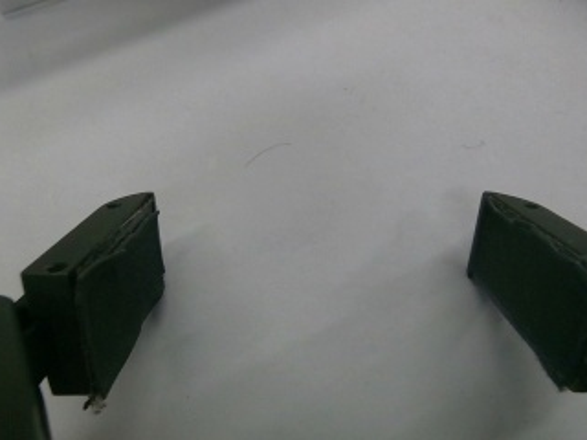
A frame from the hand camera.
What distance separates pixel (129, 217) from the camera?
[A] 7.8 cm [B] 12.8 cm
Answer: A
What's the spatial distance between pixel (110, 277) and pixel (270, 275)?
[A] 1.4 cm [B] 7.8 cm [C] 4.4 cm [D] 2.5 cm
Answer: C
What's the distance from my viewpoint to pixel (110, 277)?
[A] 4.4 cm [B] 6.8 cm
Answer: B
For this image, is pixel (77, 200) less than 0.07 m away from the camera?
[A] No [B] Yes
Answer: A
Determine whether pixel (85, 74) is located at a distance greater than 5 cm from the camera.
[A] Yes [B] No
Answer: A
